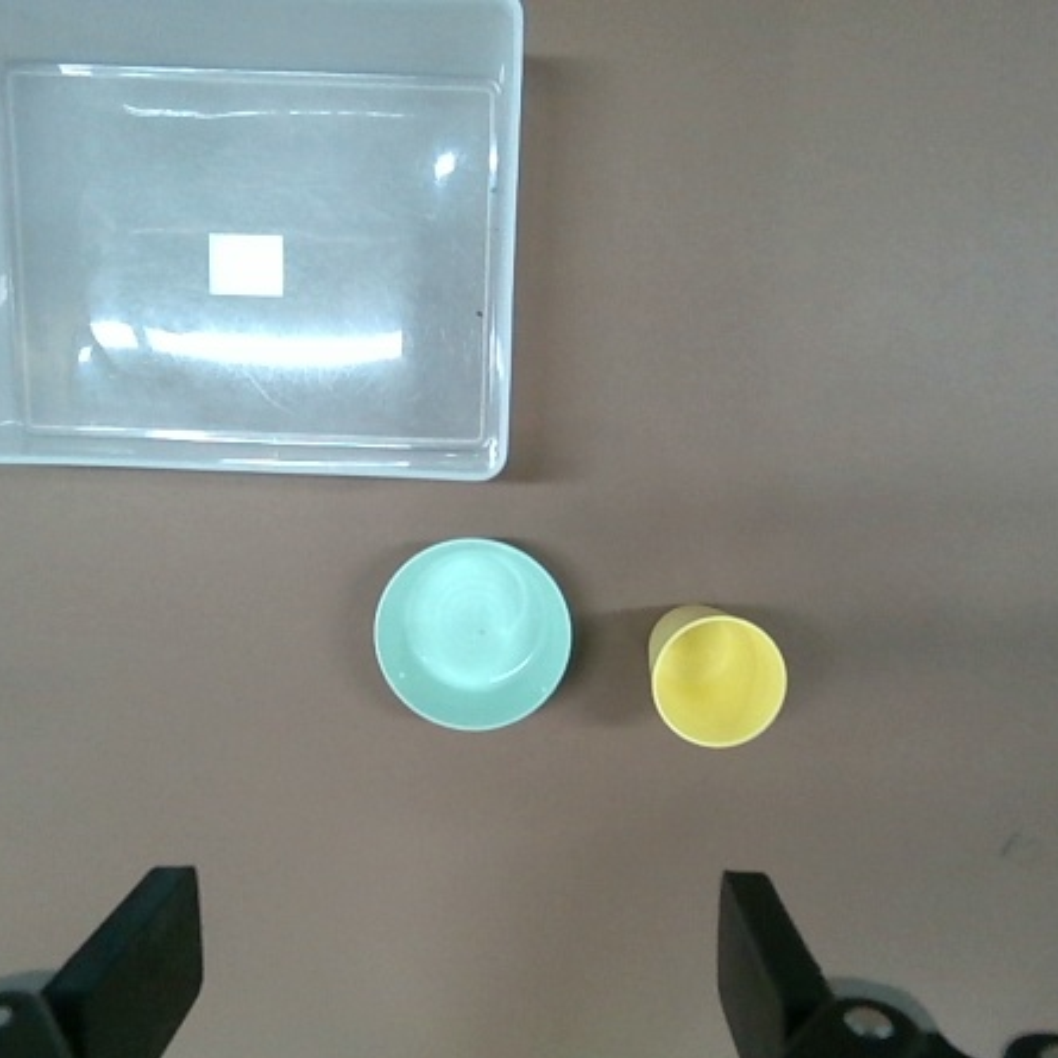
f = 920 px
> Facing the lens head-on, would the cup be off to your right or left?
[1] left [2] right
1
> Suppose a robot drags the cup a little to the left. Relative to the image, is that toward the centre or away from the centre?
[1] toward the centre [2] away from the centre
1
